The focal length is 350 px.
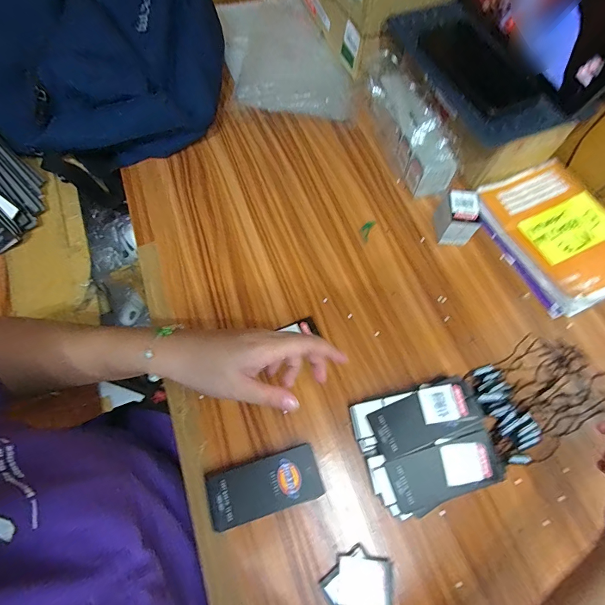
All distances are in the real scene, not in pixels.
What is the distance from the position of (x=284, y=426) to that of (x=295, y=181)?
0.352 metres

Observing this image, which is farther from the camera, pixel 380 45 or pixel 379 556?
pixel 380 45

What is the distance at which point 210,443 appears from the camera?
379 mm

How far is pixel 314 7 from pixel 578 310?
0.692 metres

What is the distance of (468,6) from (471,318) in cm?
45.1

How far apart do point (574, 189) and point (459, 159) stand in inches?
7.05

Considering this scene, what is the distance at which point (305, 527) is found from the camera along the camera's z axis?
34.9 centimetres

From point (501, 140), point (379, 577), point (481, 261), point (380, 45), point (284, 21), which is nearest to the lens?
point (379, 577)

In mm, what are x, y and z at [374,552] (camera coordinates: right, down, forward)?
(70, 242, 342)

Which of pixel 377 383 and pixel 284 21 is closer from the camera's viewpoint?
pixel 377 383

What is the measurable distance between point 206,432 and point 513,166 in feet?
1.768

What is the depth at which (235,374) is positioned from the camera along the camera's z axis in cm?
28.4

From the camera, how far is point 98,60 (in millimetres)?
479

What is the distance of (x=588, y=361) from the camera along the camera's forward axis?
423 mm

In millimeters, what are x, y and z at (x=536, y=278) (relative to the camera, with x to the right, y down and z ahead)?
(308, -32, 465)

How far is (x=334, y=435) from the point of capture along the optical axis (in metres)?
0.384

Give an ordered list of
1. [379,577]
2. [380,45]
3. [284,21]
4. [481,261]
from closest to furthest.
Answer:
[379,577] → [481,261] → [380,45] → [284,21]

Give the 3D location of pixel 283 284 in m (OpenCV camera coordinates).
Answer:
(-0.025, -0.023, 0.461)

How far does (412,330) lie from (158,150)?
1.487ft

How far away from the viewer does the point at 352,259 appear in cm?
47.8

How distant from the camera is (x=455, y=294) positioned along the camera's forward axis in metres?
0.460

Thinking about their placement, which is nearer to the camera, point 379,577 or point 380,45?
point 379,577

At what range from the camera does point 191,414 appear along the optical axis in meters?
0.392
